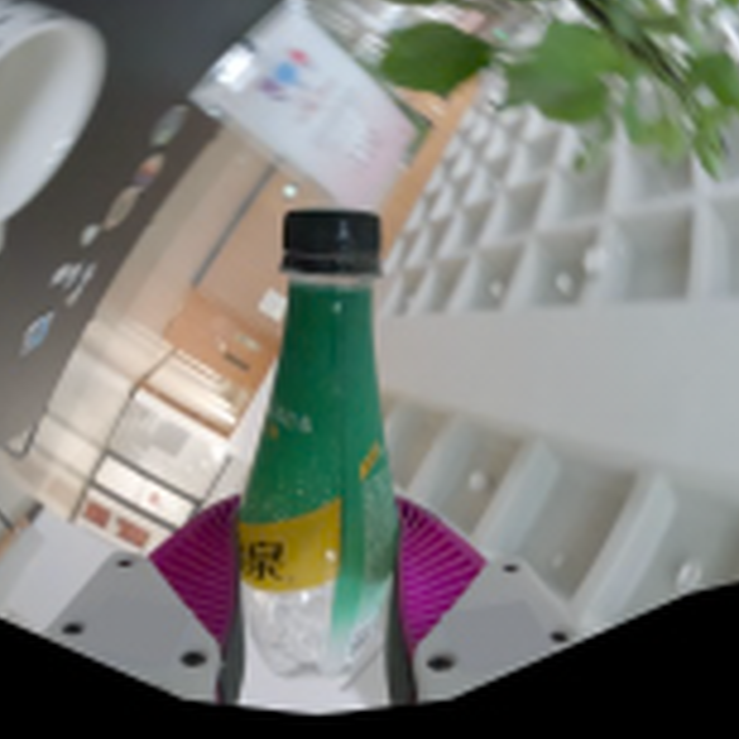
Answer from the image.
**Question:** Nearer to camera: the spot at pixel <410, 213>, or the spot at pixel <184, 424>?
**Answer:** Of the spot at pixel <410, 213> and the spot at pixel <184, 424>, the one in front from the camera's view is the spot at pixel <184, 424>.

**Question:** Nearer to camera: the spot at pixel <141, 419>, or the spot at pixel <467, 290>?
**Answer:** Of the spot at pixel <141, 419> and the spot at pixel <467, 290>, the one in front from the camera's view is the spot at pixel <467, 290>.

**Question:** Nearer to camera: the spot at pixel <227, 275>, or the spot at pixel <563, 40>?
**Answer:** Of the spot at pixel <227, 275> and the spot at pixel <563, 40>, the one in front from the camera's view is the spot at pixel <563, 40>.

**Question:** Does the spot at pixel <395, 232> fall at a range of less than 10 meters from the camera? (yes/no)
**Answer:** Yes.

